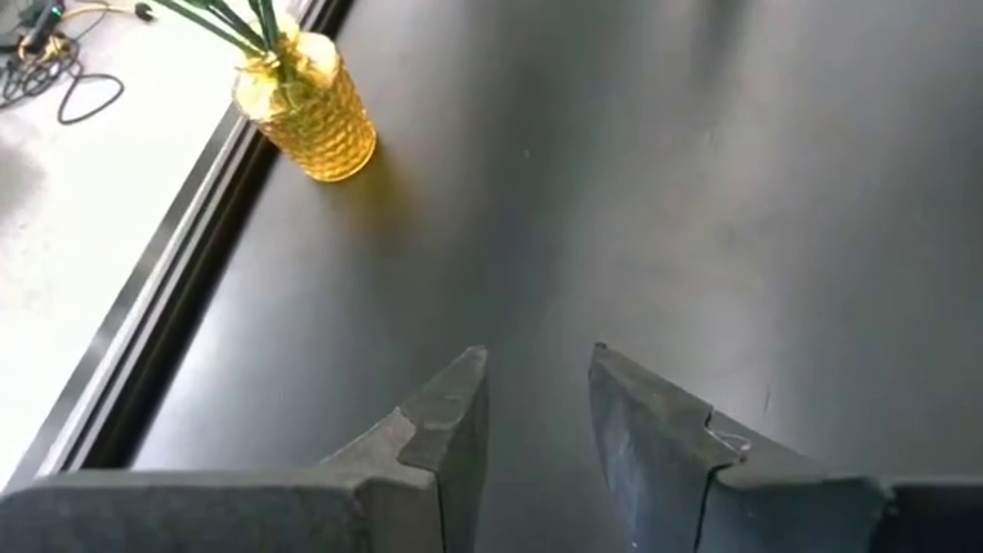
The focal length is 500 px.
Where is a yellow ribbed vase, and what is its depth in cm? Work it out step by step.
Location: (295, 92)
Edges: (268, 58), (369, 159)
Span in the image = √((369 - 268)² + (159 - 58)²) = 143 px
True span ≈ 9.3 cm
Depth = focal length · true span / span in the image = 500 · 9.3 / 143 = 32.5 cm
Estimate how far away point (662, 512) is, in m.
0.070
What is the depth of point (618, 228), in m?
0.303
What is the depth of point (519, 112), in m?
0.356
